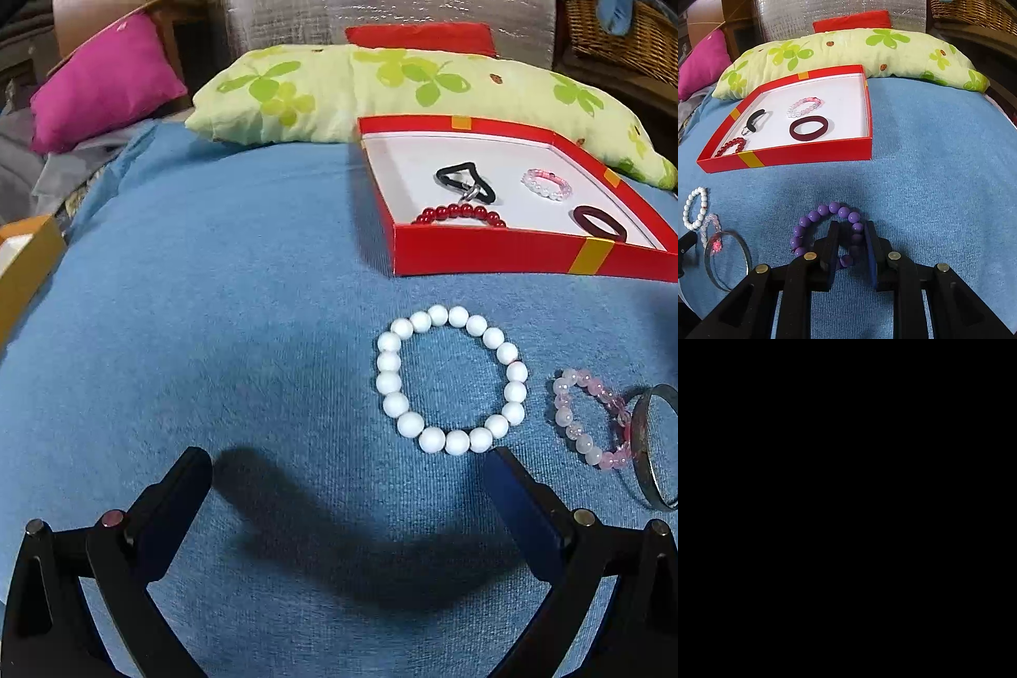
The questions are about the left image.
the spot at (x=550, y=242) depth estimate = 14.1 cm
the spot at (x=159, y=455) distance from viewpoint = 11.8 cm
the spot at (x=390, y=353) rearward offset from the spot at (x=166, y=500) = 6.0 cm
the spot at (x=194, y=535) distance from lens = 9.7 cm
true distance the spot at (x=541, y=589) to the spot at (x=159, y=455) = 16.4 cm
